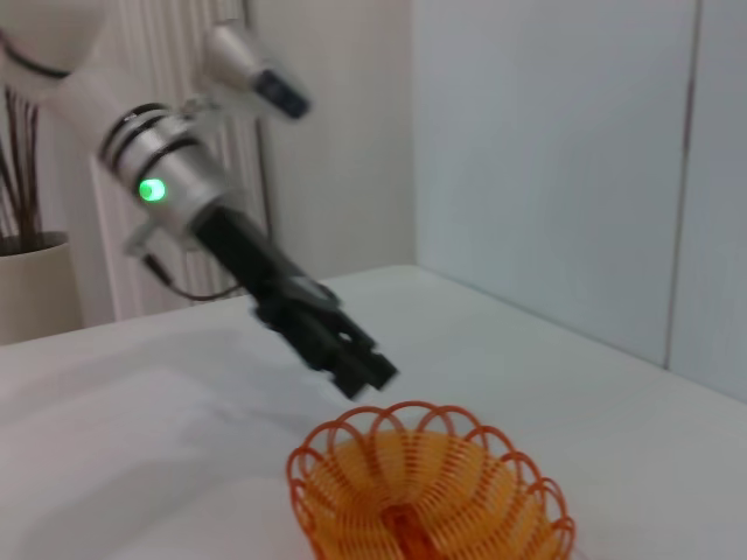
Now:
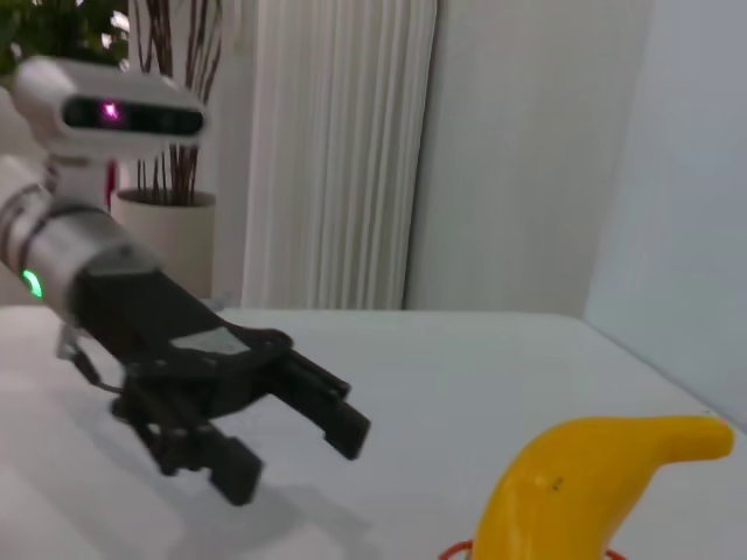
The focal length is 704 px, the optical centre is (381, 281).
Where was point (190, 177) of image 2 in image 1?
[35, 220]
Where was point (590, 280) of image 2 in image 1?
[416, 231]
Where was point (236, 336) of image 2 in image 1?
moved
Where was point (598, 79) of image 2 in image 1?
[394, 59]
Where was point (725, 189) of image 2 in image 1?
[489, 136]
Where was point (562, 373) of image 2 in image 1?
[402, 309]
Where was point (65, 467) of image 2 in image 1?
[0, 470]
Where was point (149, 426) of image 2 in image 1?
moved
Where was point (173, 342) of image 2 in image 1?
moved
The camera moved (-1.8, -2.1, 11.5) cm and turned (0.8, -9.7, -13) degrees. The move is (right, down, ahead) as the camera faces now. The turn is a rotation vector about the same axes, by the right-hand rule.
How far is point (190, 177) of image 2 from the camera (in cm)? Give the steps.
In image 1: (35, 220)
Lens distortion: small
With the camera's turn undone = (35, 220) rotated by (-0.8, 9.7, 13) degrees = (192, 175)
Shift in x = 192 - 190 = 2 px, too small to triangulate
Depth ≈ 206.3 cm
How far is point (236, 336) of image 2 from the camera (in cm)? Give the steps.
In image 1: it moved, so can't triangulate
Depth ≈ 33.5 cm
